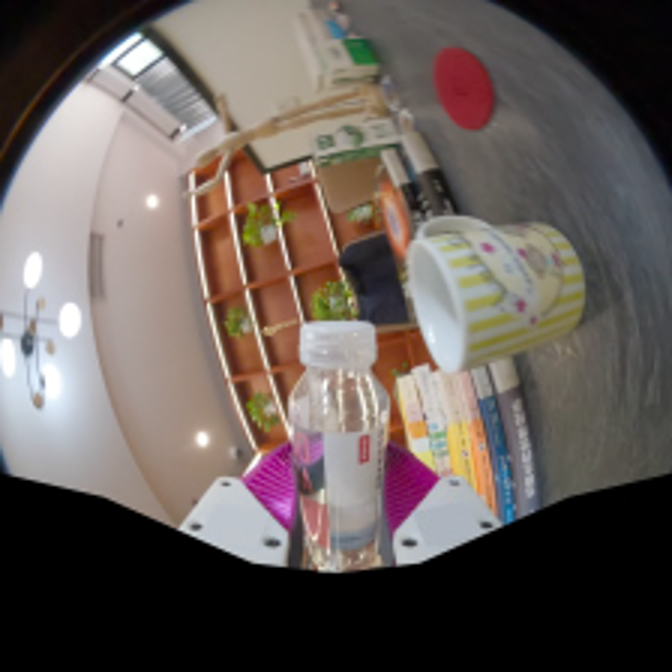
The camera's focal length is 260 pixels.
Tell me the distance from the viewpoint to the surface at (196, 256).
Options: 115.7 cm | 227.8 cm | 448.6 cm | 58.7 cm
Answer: 227.8 cm
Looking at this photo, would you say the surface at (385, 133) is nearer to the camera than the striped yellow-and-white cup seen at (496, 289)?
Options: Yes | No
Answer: No
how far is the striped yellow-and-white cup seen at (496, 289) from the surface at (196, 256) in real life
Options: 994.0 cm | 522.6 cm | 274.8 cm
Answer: 274.8 cm
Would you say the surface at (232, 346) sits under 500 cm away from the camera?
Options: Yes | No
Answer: Yes
